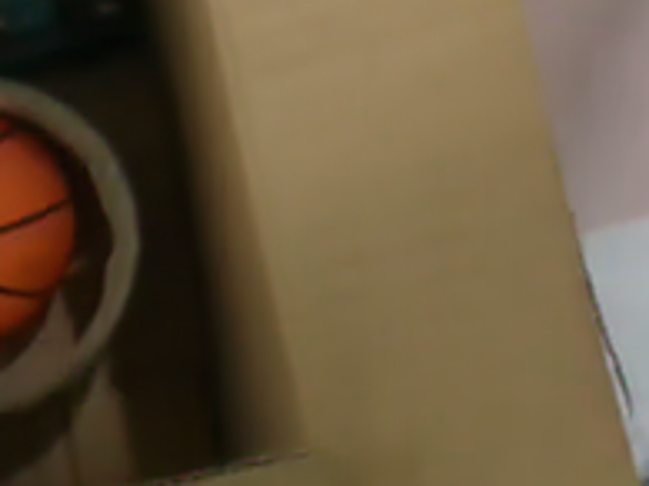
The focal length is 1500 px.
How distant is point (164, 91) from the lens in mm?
398

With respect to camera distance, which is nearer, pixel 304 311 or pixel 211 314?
pixel 304 311

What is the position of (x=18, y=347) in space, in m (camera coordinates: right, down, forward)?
(-0.079, 0.028, 0.388)

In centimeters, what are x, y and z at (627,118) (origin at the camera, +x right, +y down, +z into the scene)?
(8.5, -3.6, 45.5)

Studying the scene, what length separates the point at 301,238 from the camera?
283mm

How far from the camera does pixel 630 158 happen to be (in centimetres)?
45.5

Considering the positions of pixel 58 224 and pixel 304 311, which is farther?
pixel 58 224

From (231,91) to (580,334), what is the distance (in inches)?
3.02

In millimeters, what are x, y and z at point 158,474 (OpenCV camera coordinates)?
(-46, 65, 419)

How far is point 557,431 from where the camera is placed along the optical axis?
0.273 meters

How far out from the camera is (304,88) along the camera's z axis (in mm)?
282

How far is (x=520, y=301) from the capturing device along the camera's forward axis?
0.274 m

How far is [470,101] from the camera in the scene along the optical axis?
275 mm

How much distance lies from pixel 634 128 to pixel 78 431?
182 millimetres

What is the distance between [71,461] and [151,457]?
0.88 inches

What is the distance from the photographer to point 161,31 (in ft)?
1.214

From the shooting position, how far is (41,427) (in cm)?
41.3

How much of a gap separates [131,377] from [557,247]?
177 mm

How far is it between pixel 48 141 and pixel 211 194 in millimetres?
57

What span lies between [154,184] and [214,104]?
12.1 centimetres
